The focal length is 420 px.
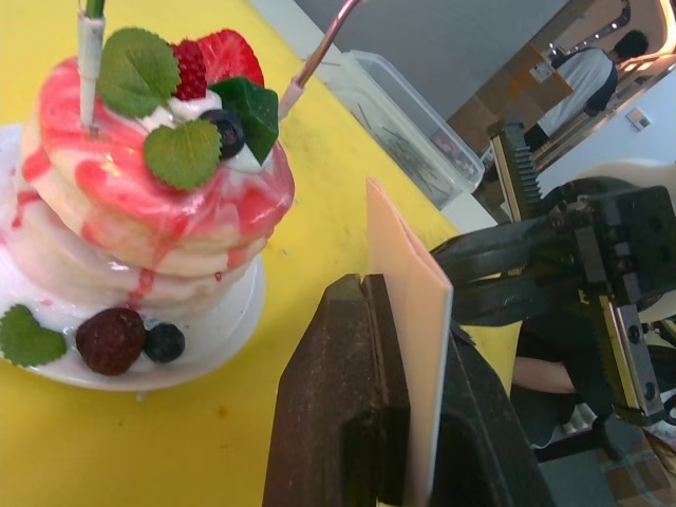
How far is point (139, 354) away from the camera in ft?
0.45

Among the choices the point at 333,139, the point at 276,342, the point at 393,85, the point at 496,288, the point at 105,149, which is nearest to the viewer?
the point at 105,149

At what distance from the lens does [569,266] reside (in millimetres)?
143

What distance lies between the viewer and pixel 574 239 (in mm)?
140

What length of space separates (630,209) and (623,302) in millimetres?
30

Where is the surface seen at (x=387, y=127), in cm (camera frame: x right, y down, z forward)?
(5.2, -13.8, 45.4)

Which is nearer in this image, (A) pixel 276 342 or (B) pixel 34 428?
(B) pixel 34 428

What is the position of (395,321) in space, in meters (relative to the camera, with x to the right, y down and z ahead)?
(0.009, 0.011, 0.067)

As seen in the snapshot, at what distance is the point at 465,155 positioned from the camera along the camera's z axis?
1.722ft

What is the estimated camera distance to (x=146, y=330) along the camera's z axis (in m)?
0.14

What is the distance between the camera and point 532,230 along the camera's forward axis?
141mm

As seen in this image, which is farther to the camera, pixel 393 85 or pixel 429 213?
pixel 393 85

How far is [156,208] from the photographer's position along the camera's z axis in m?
0.11

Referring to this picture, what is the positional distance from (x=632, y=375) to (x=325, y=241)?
176 mm

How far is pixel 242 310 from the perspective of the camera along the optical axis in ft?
0.58

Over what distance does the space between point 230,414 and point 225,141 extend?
101 mm

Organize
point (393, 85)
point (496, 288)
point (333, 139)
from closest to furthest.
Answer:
point (496, 288), point (333, 139), point (393, 85)

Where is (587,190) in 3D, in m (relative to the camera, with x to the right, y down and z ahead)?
(0.093, -0.024, 0.154)

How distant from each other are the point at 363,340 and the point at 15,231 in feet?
0.40

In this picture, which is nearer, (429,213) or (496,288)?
(496,288)

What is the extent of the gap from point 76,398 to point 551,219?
0.17 m

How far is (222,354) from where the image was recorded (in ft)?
0.52
